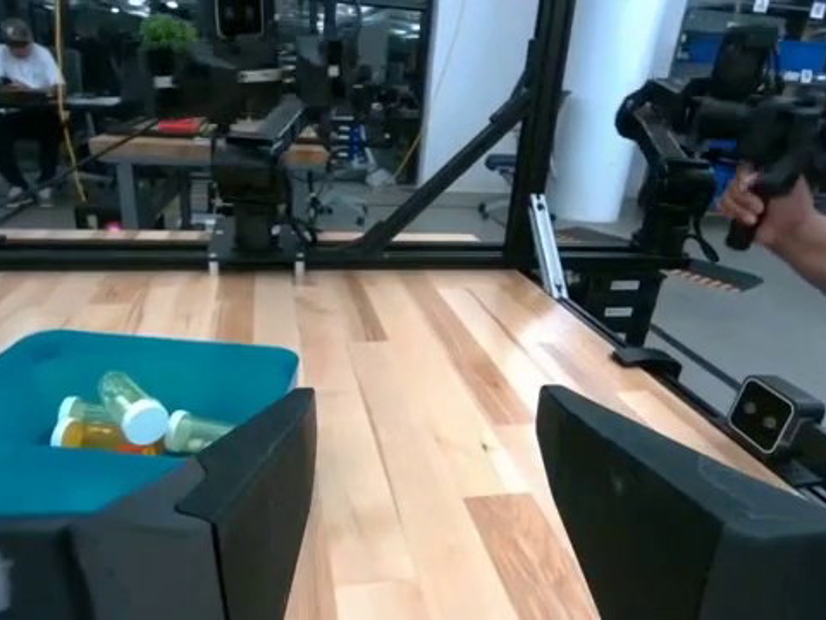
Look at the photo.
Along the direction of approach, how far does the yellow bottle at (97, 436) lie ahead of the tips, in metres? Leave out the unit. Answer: 0.210
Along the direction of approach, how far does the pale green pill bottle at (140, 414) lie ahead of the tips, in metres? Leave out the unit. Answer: 0.189
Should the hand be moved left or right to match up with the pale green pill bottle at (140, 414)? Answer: left
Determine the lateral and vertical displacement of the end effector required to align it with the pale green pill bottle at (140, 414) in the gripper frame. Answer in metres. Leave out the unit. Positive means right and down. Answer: [-0.153, 0.110]
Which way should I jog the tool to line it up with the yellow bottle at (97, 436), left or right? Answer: left
